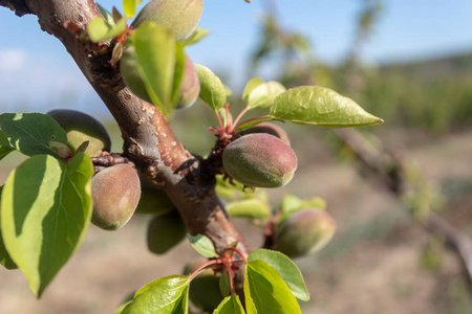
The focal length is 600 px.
[request] Distance of the green apricot at 260,160 from camera < 12 centimeters?
[reply] no
[request] Find the distance between the green leaf at 320,108 and the camera.
[reply] approx. 21.0 centimeters
[request] The green leaf at 320,108 is how far from the green apricot at 260,160?
[reply] approx. 2.8 centimeters
[request] What's the depth to the spot at 245,161?
[reply] approx. 20.9 centimeters
